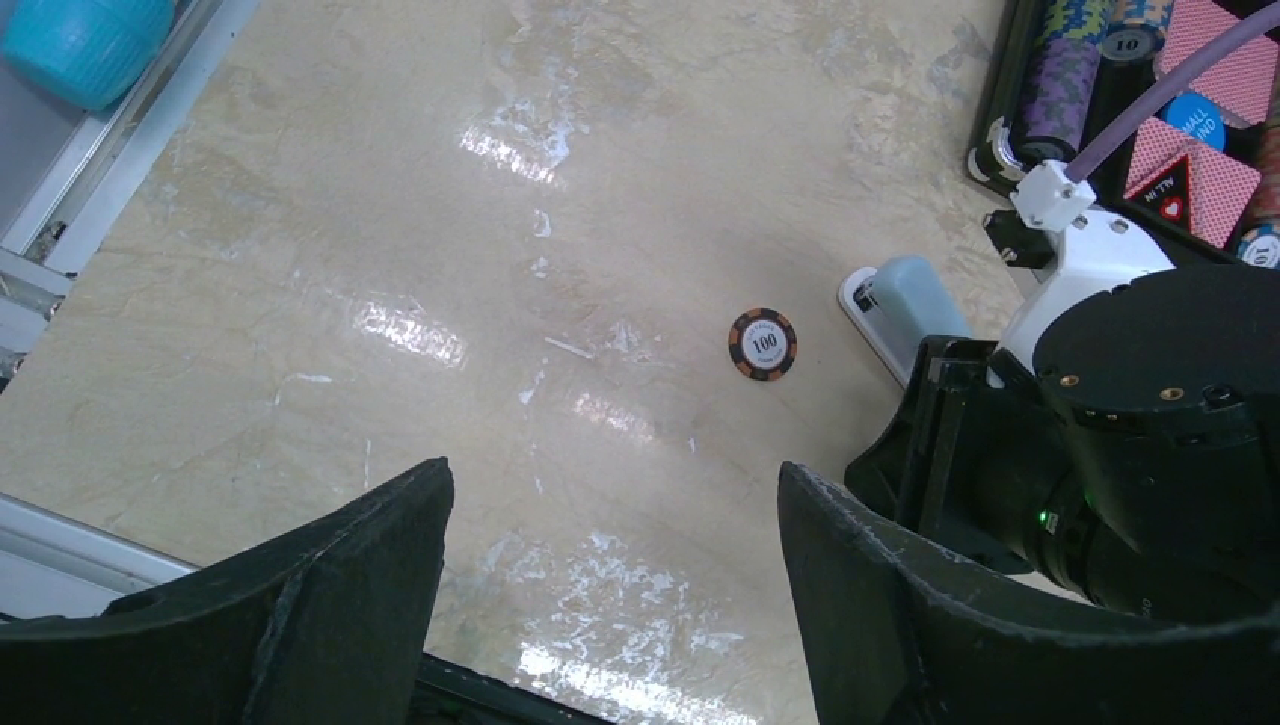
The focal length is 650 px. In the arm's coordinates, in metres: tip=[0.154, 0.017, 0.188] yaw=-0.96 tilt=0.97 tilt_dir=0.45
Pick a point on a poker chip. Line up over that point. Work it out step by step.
Poker chip: at (761, 333)
Going straight down, the gripper lands at: (544, 456)
Gap right in the picture ≈ 0.116 m
Gap up in the picture ≈ 0.068 m
Picture right, in the arm's axes = (cos(yaw), sin(yaw)) = (cos(-0.96), sin(-0.96)) = (0.574, -0.819)
Picture up, in the arm's axes = (-sin(yaw), cos(yaw)) = (0.819, 0.574)
Move = gap right * picture right + gap up * picture up = 0.116 * (0.574, -0.819) + 0.068 * (0.819, 0.574) = (0.122, -0.056) m
Goal = tip + move = (0.154, 0.017) + (0.122, -0.056) = (0.276, -0.039) m
Length of the move = sqrt(0.122^2 + (-0.056)^2) = 0.134 m
Lined up before moving (within 0.02 m)? 0.134 >= 0.02, so no
